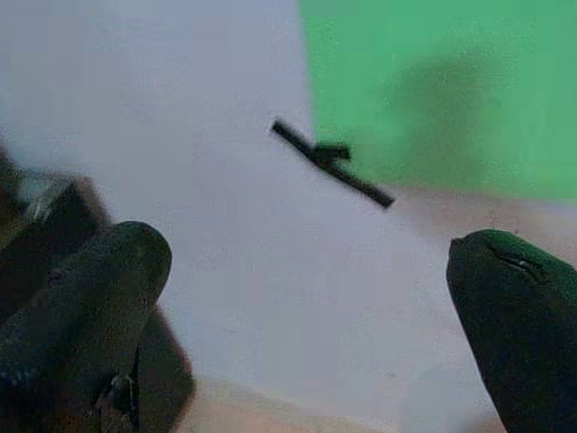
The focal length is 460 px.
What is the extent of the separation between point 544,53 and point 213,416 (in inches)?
29.82

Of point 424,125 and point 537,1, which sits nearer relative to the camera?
point 537,1

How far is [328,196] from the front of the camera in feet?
1.537

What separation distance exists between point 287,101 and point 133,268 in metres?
0.345

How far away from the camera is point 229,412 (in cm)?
82.2

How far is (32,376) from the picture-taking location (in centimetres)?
5.7

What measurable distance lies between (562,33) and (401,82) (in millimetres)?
105

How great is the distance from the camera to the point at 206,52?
40.7cm

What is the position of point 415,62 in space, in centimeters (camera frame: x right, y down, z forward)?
(9.2, -11.2, 33.9)

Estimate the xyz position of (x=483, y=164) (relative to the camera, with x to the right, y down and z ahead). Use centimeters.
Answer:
(15.6, -4.1, 37.5)

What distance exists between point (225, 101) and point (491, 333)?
0.389 metres

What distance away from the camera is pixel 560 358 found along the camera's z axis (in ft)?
0.225

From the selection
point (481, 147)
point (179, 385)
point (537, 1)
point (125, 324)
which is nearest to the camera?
point (125, 324)

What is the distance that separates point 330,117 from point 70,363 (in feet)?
1.191

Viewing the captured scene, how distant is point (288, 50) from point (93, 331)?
1.129ft

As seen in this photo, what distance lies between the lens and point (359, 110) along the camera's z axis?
0.386m

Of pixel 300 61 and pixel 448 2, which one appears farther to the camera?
pixel 300 61

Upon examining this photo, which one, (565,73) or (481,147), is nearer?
(565,73)

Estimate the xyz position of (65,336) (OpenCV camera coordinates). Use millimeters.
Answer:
(-31, 17, 62)

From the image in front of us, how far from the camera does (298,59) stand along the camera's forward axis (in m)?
0.376

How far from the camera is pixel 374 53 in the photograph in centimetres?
34.6

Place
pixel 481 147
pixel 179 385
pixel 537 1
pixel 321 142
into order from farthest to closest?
pixel 179 385, pixel 321 142, pixel 481 147, pixel 537 1

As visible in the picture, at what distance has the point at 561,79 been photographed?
12.16 inches
